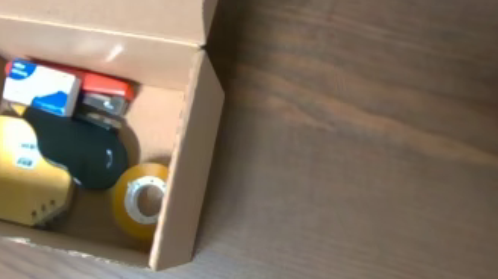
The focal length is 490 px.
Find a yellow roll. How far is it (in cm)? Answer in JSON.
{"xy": [148, 175], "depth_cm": 36.8}
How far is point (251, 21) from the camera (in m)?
0.39
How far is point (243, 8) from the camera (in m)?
0.39
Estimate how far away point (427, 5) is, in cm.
37.7
